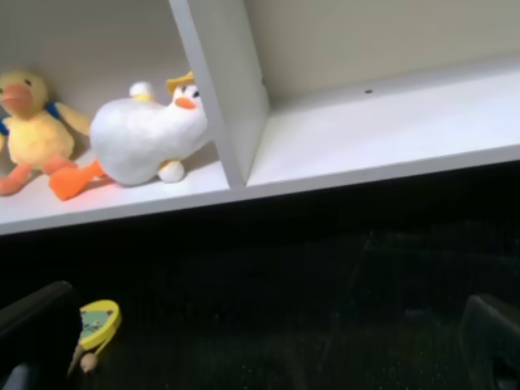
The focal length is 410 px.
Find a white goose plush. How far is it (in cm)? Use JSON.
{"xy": [147, 133], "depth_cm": 34.0}
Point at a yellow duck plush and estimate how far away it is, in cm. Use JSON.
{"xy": [42, 140], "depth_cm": 44.0}
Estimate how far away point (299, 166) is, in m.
0.33
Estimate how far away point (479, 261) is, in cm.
31.5
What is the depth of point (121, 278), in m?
0.40
